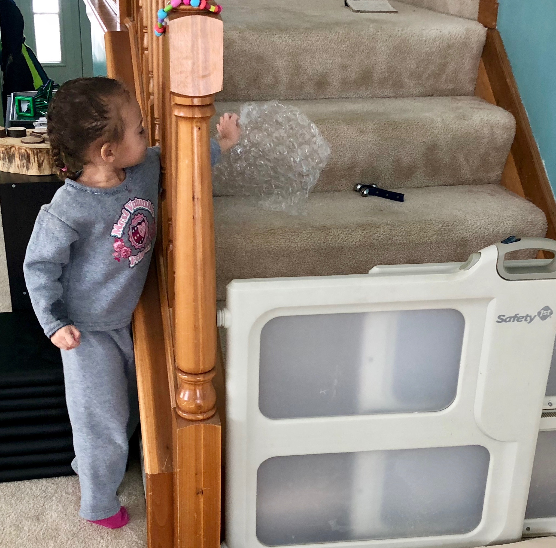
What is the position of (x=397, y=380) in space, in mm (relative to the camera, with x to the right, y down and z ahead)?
(231, 206, 1551)

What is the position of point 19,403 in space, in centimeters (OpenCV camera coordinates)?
(-61, 31, 192)

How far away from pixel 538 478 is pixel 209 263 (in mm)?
892

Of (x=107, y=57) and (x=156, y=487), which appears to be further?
(x=107, y=57)

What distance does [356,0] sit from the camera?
8.89 ft

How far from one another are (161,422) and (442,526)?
0.64 m

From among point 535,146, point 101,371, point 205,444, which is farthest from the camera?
point 535,146

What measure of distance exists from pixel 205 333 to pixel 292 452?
308 mm

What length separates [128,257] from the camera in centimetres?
166

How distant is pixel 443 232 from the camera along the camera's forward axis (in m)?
1.93

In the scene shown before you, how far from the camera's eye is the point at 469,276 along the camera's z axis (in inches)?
57.4

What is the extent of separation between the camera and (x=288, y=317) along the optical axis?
4.83ft

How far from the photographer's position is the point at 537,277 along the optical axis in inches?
58.3

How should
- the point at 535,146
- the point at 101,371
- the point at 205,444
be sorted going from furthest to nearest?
the point at 535,146
the point at 101,371
the point at 205,444

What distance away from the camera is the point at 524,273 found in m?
1.48

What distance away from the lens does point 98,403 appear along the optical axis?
1.75 metres

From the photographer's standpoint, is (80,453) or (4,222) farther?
(4,222)

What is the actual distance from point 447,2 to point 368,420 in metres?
1.61

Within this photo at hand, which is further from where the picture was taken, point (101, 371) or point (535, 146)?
point (535, 146)

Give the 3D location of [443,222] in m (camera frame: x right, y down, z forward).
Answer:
(0.40, -0.12, 1.93)

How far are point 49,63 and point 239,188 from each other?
13.0 feet

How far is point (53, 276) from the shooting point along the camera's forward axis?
5.29ft

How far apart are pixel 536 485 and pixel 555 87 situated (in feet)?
3.34
